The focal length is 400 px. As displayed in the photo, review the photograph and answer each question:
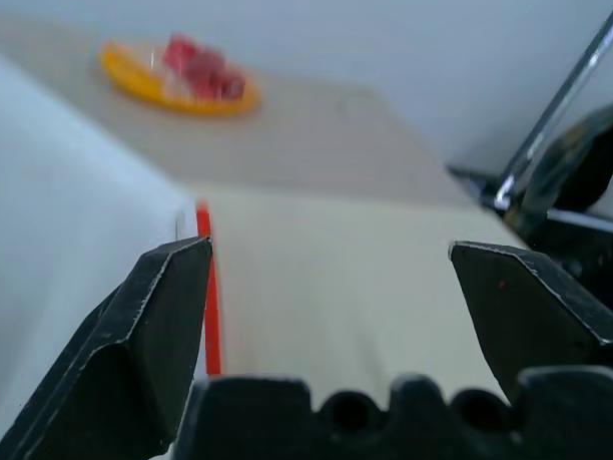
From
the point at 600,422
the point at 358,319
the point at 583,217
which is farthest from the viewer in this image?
the point at 583,217

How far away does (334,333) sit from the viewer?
25.0cm

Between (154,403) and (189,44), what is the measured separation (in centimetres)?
49.7

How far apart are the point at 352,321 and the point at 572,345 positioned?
20.6 cm

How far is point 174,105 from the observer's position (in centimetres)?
42.8

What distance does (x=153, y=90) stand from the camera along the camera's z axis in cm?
42.2

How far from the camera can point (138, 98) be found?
42.9cm

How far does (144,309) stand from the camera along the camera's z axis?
0.061 m

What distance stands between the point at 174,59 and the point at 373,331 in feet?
1.271

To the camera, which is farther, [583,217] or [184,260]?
[583,217]

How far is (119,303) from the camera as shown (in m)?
0.062

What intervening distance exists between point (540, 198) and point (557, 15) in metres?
0.385

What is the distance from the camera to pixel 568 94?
35.01 inches

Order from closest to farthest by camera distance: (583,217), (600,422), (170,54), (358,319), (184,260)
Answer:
(600,422) → (184,260) → (358,319) → (170,54) → (583,217)

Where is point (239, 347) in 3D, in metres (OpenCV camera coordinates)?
(-0.037, 0.065, 0.220)

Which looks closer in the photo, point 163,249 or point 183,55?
point 163,249

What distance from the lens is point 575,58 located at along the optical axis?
87.5 cm

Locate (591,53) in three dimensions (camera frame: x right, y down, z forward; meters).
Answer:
(0.619, -0.383, 0.856)

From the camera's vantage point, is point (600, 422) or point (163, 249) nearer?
point (600, 422)

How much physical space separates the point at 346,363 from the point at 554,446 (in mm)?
199

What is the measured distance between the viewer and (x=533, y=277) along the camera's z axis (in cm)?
6.9

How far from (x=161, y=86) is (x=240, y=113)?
0.313 ft

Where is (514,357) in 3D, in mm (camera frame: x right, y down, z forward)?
(40, 25, 76)
